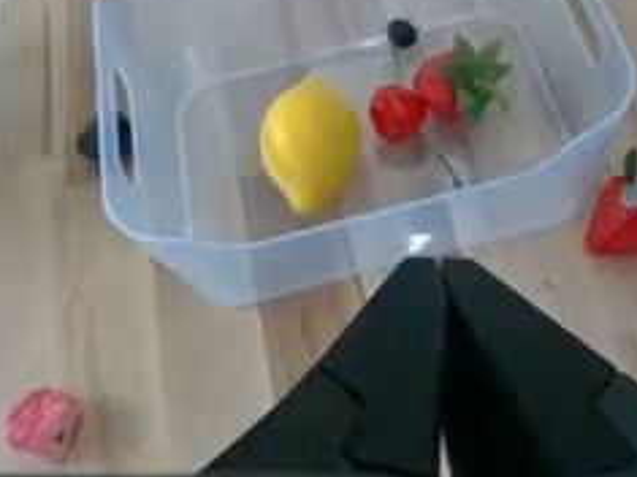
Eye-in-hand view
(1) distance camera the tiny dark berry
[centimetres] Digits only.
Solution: 41.4
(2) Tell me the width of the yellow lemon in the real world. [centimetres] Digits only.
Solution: 4.5
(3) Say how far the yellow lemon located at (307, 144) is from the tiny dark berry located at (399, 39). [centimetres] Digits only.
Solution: 8.4
